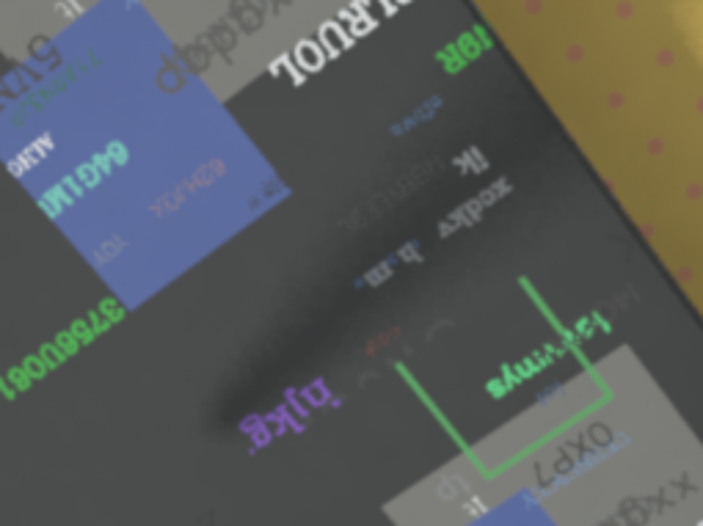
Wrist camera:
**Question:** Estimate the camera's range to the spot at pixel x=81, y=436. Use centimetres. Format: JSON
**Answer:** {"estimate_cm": 18.4}

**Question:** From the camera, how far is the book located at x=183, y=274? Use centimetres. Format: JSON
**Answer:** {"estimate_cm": 17.5}

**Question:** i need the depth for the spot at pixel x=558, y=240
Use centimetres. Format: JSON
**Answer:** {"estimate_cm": 17.0}

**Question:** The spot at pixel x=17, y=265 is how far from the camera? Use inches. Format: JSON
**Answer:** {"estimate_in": 6.9}

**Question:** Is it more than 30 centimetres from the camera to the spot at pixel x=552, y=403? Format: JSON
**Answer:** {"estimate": false}

